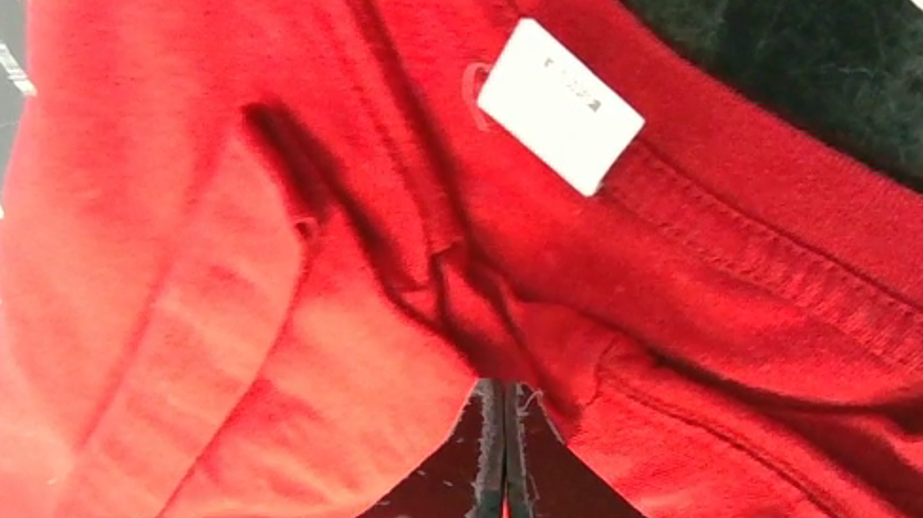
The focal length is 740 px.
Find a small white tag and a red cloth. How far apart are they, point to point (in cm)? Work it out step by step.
Small white tag: pixel (539, 93), depth ≈ 12.3 cm
Red cloth: pixel (271, 239), depth ≈ 15.1 cm
Offset across the image ≈ 5.8 cm
Depth offset = 15.1 - 12.3 = 2.8 cm
Straight-line distance = √(offset across the image² + depth offset²) = √(5.8² + 2.8²) = 6.4 cm
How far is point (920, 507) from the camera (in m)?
0.131
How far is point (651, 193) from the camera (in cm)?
12.6
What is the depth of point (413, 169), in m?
0.140
